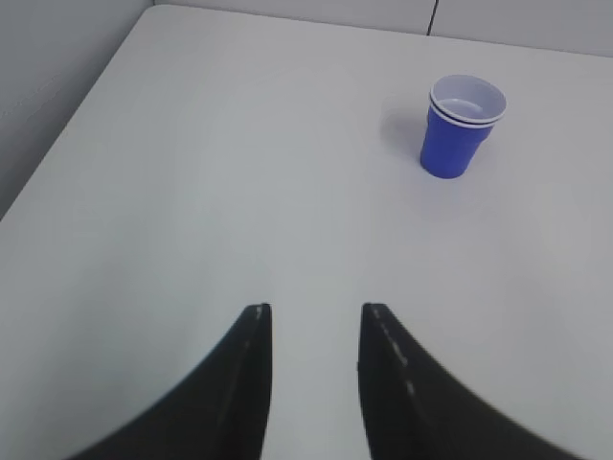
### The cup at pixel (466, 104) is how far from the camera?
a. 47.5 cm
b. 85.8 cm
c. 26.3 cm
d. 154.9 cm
a

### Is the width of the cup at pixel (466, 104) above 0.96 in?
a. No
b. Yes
b

